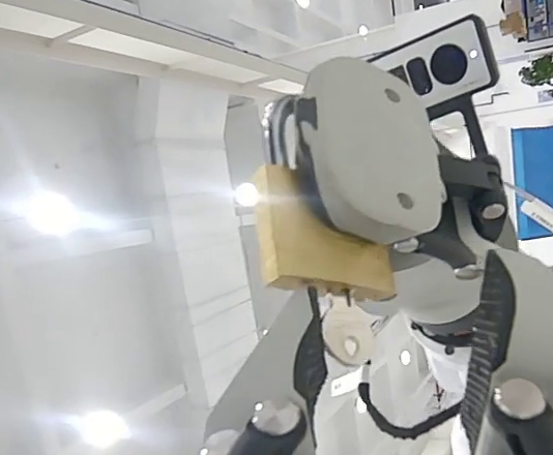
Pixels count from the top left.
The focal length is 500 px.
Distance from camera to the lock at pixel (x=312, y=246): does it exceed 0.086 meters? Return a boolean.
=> True
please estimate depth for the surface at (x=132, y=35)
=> 3.85 meters
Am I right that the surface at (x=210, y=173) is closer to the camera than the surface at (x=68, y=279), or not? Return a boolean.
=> False
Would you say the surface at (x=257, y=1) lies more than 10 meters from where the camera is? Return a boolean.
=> False
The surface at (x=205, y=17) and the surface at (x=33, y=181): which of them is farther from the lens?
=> The surface at (x=205, y=17)
